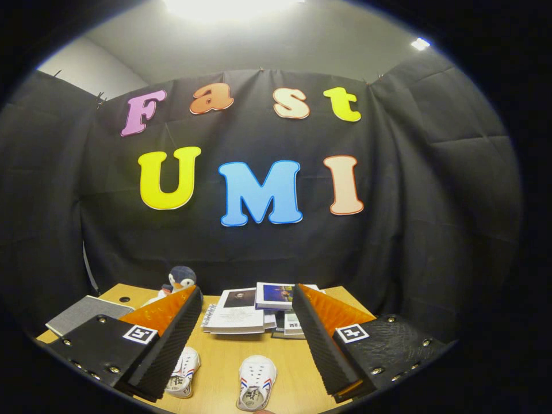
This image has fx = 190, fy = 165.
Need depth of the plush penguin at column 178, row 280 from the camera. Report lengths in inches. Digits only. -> 22.0
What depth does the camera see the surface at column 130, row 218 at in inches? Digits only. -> 30.5
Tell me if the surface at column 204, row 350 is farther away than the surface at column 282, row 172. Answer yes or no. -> No.
